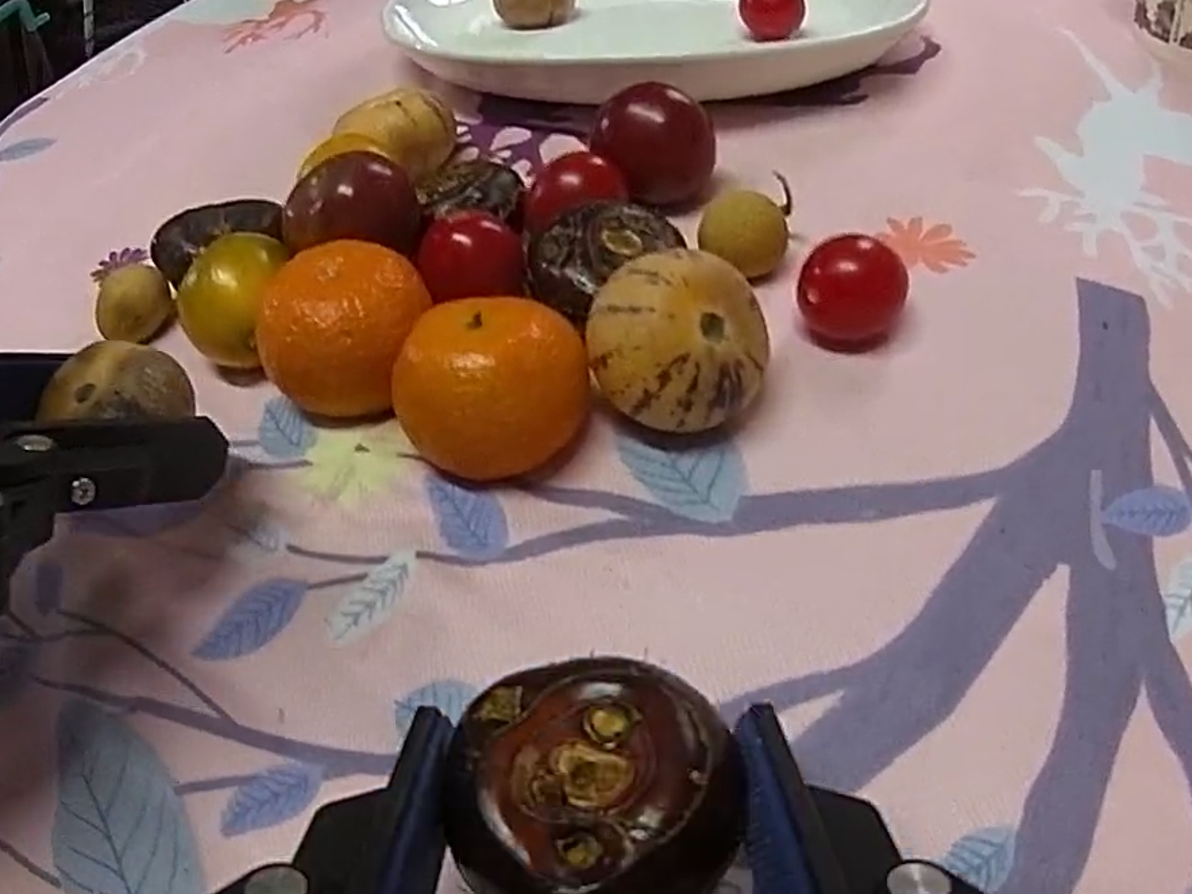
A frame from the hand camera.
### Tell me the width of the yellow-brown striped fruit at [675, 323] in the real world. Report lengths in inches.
About 1.6 in.

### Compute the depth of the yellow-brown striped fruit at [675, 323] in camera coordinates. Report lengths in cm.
About 17.3 cm.

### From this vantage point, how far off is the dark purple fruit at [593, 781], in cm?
About 10.2 cm.

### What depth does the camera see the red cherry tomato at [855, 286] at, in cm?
About 19.6 cm.

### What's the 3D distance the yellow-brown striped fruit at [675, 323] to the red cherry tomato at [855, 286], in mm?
About 56 mm.

